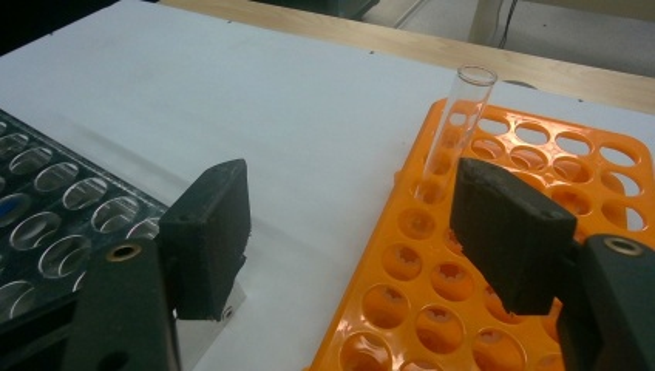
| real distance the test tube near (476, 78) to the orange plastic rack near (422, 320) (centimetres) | 9.9 |
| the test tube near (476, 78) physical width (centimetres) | 1.5 |
